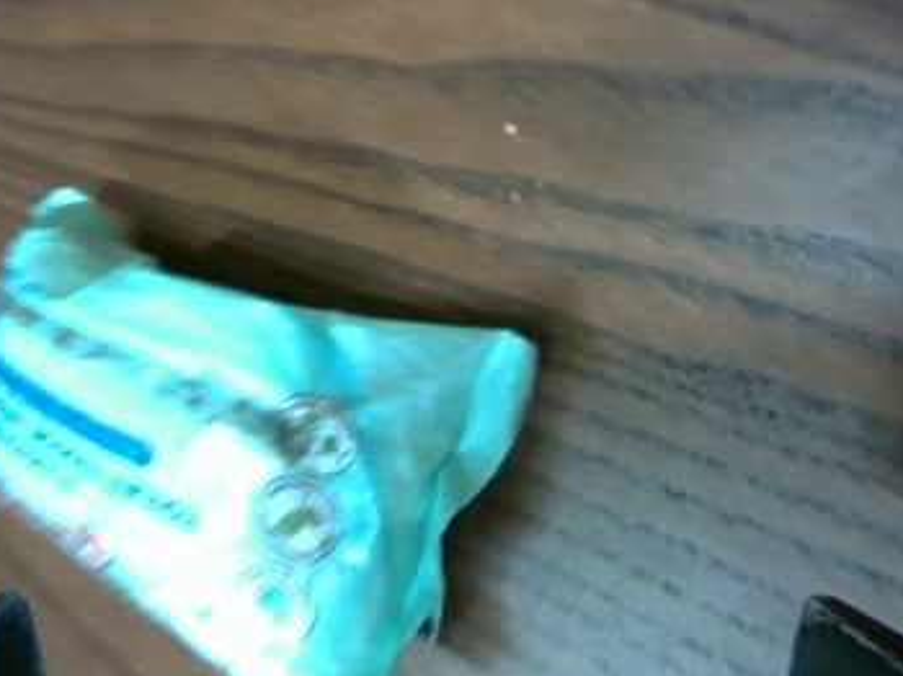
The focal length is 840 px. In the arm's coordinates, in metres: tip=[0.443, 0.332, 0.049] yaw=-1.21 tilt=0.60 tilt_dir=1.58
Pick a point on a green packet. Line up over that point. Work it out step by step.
Green packet: pixel (248, 442)
Spot straight below the gripper: (582, 484)
Gap right in the image ≈ -0.038 m
Gap up in the image ≈ 0.011 m
Image right, in the arm's axes = (cos(yaw), sin(yaw)) = (cos(-1.21), sin(-1.21)) = (0.353, -0.936)
Image up, in the arm's axes = (-sin(yaw), cos(yaw)) = (0.936, 0.353)
Move = gap right × image right + gap up × image up = -0.038 × (0.353, -0.936) + 0.011 × (0.936, 0.353) = (-0.003, 0.039) m
Goal = tip + move = (0.443, 0.332) + (-0.003, 0.039) = (0.440, 0.371) m
Length of the move = √((-0.003)² + 0.039²) = 0.039 m
Lined up before moving (within 0.02 m)? 0.039 ≥ 0.02, so no
